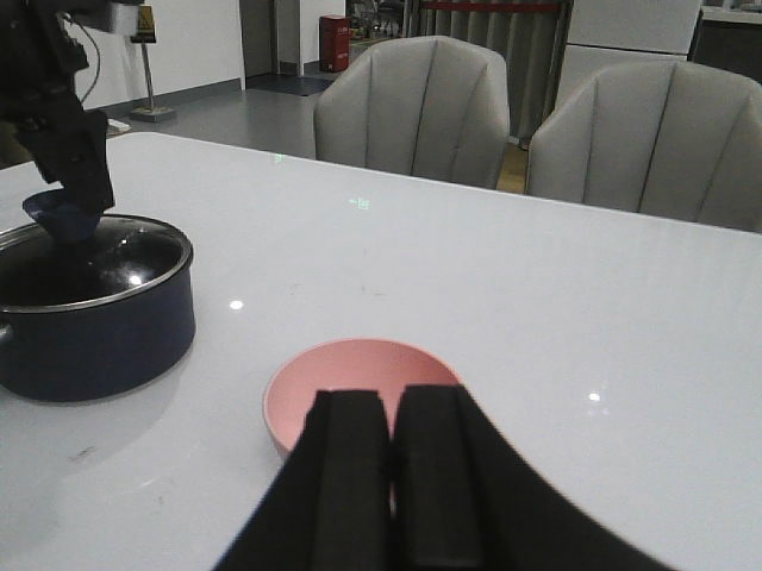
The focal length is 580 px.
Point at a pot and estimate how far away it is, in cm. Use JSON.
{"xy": [97, 309], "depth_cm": 41.4}
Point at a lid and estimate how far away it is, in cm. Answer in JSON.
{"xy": [133, 252], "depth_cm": 47.7}
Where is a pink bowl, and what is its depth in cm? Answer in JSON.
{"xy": [382, 365], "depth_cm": 44.0}
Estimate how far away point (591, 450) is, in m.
0.430
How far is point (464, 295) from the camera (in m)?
0.625
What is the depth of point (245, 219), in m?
0.787
